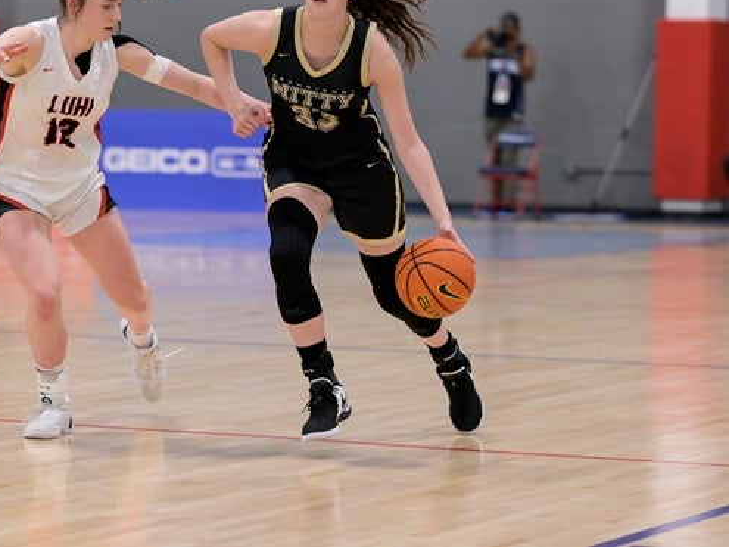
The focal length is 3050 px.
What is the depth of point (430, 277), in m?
10.258
